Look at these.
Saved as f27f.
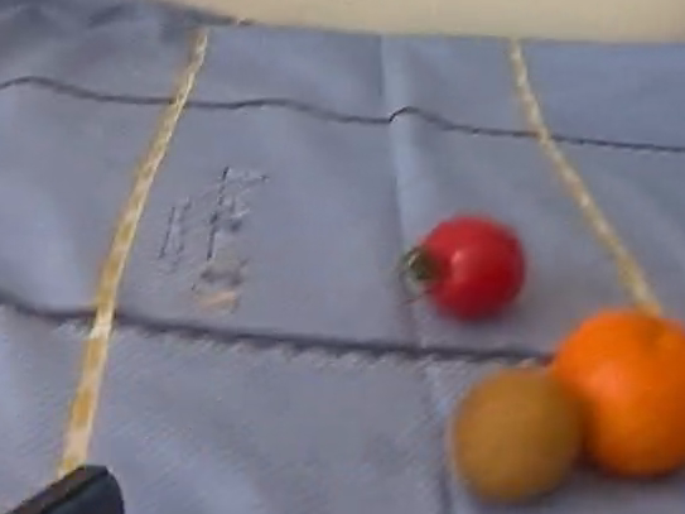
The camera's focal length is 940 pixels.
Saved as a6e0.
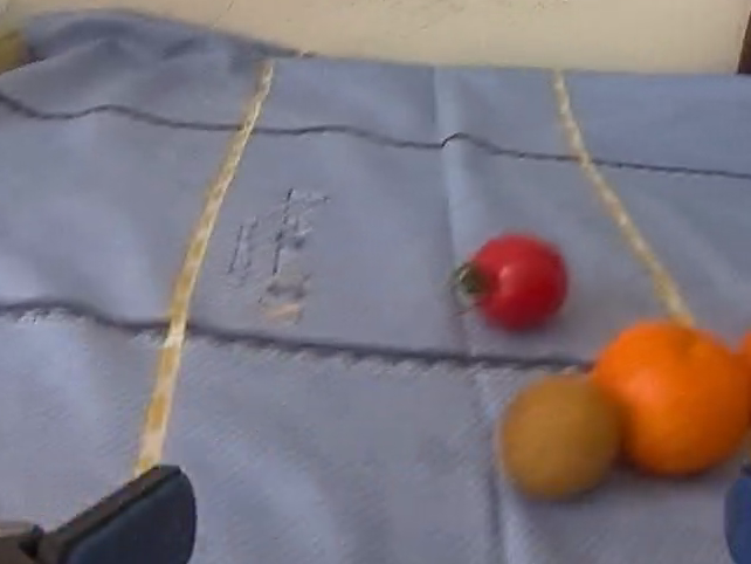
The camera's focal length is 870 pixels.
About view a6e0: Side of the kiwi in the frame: right.
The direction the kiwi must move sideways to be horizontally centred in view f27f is left.
